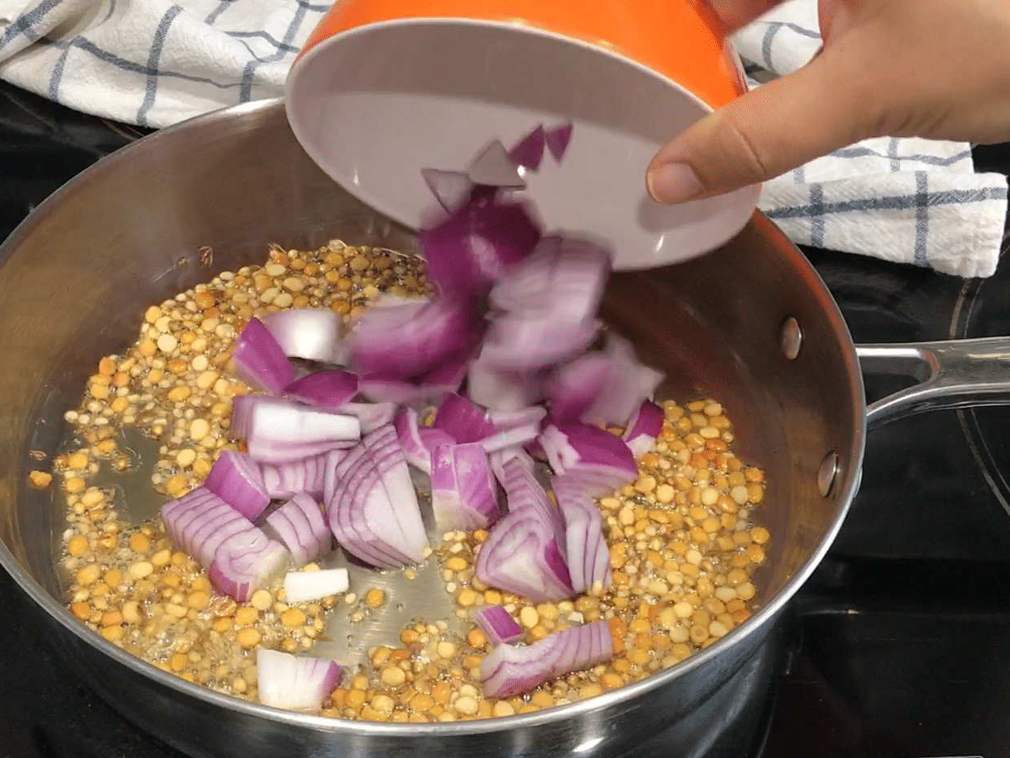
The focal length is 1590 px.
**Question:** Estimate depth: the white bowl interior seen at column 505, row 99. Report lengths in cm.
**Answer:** 41.6 centimetres

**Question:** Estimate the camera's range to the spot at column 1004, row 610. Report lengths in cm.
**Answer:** 40.3 centimetres

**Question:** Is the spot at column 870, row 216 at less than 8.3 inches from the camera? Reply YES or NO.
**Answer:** NO

